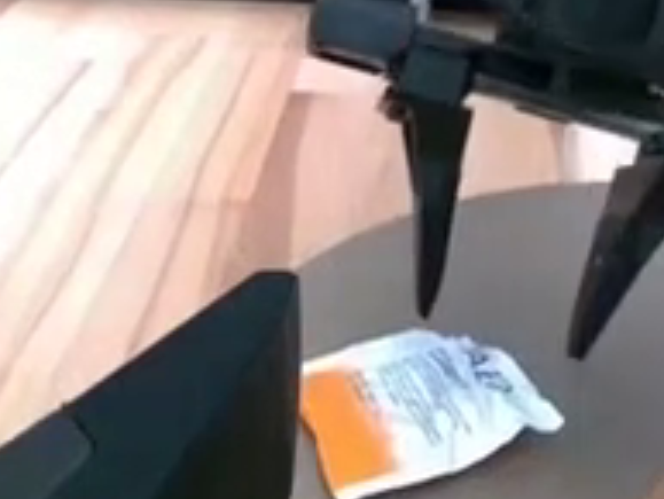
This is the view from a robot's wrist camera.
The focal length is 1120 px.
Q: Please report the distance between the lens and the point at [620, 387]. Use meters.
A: About 0.391m.
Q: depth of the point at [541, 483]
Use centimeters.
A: About 35.6cm.
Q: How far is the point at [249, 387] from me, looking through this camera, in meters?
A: About 0.086m.
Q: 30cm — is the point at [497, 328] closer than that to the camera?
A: No.
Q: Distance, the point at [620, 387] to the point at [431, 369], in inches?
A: About 2.6in.
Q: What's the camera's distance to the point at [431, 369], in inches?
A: About 15.3in.
